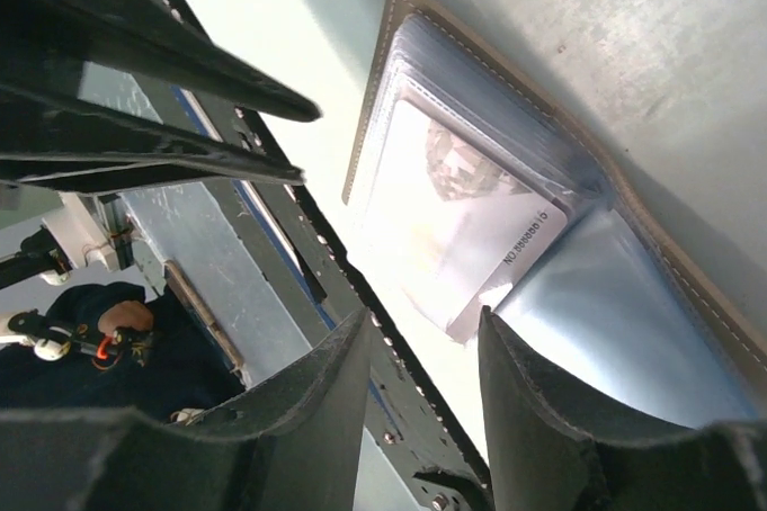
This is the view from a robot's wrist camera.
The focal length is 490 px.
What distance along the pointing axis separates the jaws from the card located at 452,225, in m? Estimated 0.017m.
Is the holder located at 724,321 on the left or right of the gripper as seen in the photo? From what I can see, right.
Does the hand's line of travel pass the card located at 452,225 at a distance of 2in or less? yes
